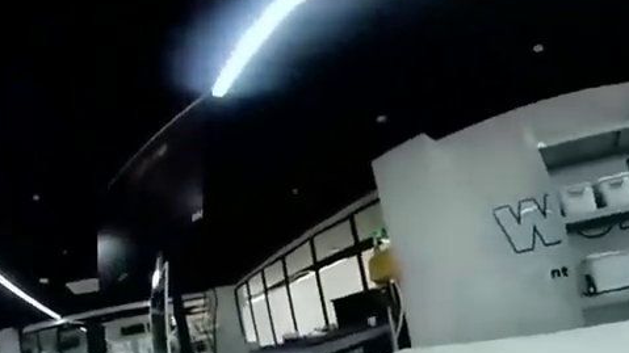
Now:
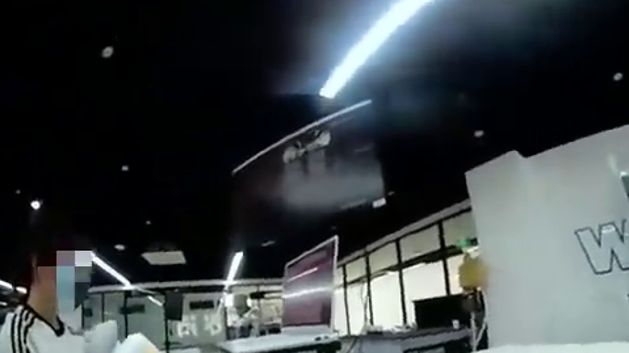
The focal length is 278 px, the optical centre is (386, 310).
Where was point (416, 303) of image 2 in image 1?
[335, 302]
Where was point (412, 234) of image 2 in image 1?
[326, 231]
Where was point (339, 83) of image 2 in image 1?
[231, 77]
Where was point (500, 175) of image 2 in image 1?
[409, 160]
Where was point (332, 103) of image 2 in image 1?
[225, 100]
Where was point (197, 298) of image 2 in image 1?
[129, 323]
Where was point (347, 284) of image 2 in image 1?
[267, 289]
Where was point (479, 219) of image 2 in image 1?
[388, 210]
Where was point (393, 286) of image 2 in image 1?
[311, 287]
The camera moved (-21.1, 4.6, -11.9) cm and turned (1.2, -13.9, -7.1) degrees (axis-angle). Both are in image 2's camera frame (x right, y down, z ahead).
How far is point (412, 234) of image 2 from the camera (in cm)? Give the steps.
In image 1: (326, 231)
Lens distortion: small
With the camera's turn undone = (326, 231) rotated by (-1.2, 13.9, 7.1) degrees = (404, 236)
Parallax in x = 404 − 412 = -8 px, too small to triangulate
Depth ≈ 467.0 cm
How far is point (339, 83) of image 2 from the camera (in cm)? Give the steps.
In image 1: (231, 77)
Lens distortion: too large to triangulate
Depth ≈ 141.6 cm
